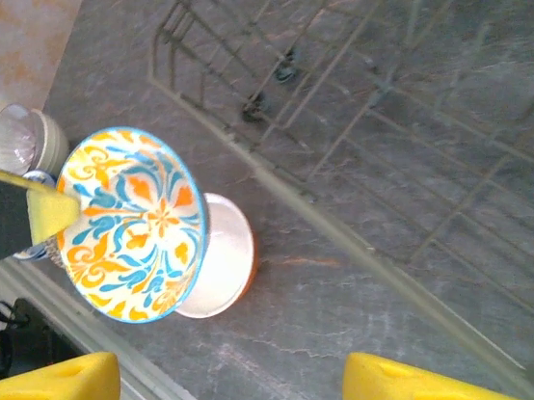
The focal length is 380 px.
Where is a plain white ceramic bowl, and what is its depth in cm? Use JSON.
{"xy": [229, 264], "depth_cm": 38.7}
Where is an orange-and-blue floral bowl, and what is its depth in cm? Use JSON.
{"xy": [133, 251], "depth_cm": 27.7}
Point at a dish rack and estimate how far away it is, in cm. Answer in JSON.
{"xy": [379, 115], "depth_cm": 33.7}
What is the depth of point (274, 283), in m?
0.372
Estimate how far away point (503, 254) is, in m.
0.279
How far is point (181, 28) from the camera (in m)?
0.493
